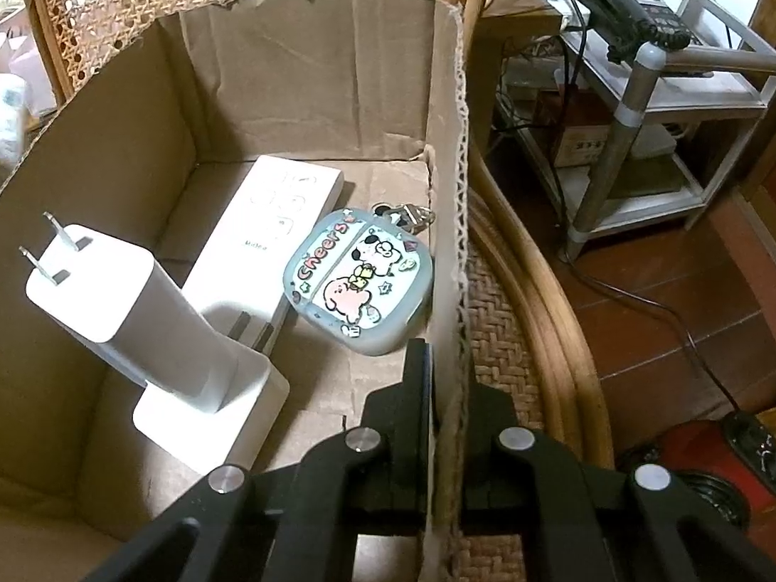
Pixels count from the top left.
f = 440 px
The flat white block seen at (210, 403) stays where it is. Does the grey-green cartoon-printed case seen at (359, 281) need to move up or down in the image to get there?
Down
Which way does the white two-pin wall charger seen at (131, 316) need to move, left or right, to be horizontally centred in the photo?
Right
Which side of the image would the grey-green cartoon-printed case seen at (359, 281) move toward on its way to the flat white block seen at (210, 403), the left or the right?
Left
Would you say the grey-green cartoon-printed case seen at (359, 281) is wider than 10 cm?
No
Would getting the white two-pin wall charger seen at (131, 316) to the flat white block seen at (210, 403) involve moving it closer to the camera or farther from the camera?
Farther
